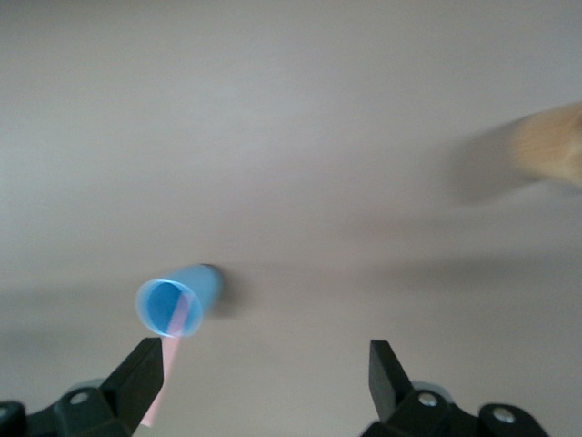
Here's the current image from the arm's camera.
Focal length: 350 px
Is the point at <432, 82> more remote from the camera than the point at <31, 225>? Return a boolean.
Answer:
false
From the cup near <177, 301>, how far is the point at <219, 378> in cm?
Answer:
16.9
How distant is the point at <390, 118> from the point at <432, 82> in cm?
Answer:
6.5
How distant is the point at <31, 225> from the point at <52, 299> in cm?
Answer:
13.6
